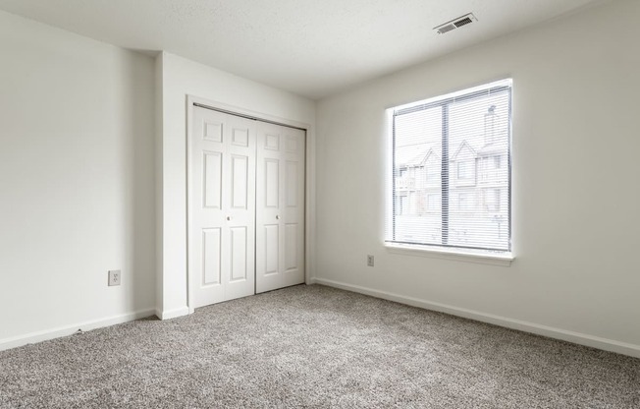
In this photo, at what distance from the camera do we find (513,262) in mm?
2707

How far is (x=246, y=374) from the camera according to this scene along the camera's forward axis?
1958 millimetres

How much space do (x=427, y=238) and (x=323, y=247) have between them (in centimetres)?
144

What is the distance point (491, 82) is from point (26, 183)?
150 inches

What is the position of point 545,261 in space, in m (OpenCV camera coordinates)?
(1.75, 0.44, 2.55)

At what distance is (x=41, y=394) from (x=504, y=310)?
3.19 metres

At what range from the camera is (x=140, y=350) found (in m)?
2.29

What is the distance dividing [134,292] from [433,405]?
2623 millimetres

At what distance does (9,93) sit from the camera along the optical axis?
240cm

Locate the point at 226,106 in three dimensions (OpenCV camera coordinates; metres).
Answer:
(-0.98, -1.03, 3.46)

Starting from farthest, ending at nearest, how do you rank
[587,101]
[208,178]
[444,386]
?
[208,178]
[587,101]
[444,386]

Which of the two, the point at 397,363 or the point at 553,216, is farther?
the point at 553,216

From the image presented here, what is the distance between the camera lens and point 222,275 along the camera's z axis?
3.49 m

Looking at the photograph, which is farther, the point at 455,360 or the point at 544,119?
the point at 544,119

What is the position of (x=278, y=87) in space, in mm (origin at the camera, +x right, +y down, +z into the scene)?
(-500, -1394, 3945)

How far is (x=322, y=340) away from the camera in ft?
8.14

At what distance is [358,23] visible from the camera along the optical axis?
8.45 ft

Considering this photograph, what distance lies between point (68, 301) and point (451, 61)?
3.90 meters

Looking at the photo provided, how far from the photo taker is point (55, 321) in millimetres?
2557

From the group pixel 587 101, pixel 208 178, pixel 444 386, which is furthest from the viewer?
pixel 208 178

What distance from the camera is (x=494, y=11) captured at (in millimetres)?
2418

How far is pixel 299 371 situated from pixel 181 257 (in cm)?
171
